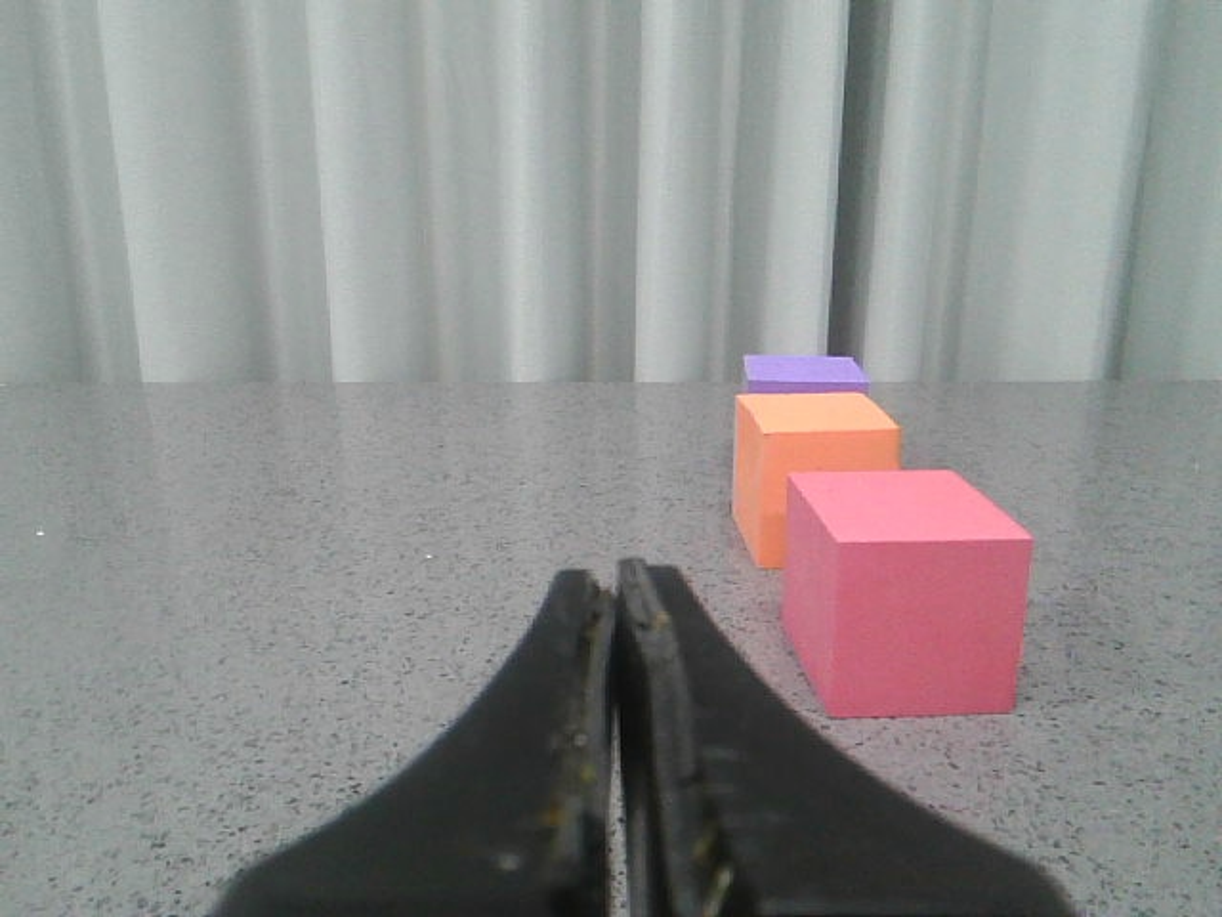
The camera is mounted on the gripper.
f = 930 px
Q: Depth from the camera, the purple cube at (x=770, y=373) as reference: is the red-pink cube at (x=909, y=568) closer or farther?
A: closer
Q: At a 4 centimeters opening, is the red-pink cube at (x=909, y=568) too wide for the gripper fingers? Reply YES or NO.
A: YES.
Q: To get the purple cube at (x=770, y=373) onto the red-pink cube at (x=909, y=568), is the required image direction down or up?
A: down
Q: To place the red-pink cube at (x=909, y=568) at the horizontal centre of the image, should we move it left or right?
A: left
